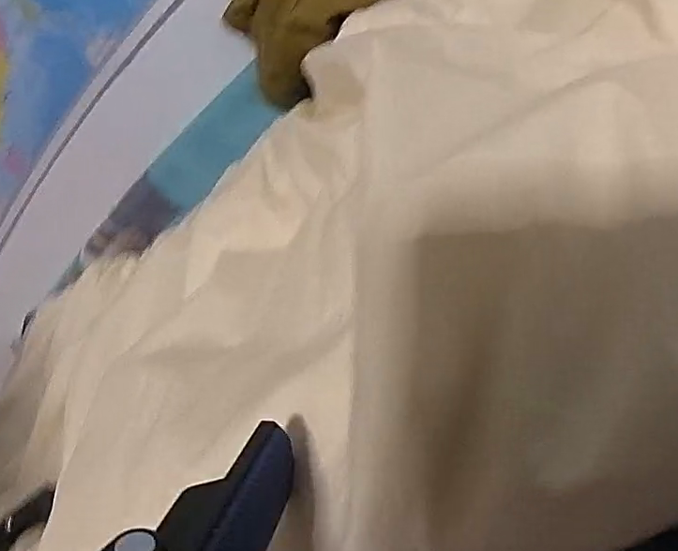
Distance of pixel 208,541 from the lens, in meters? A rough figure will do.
0.08 meters.
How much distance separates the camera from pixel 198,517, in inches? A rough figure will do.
3 inches.
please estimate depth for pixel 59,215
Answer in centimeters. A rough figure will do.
64 centimeters.
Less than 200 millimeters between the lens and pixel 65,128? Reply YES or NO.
NO.
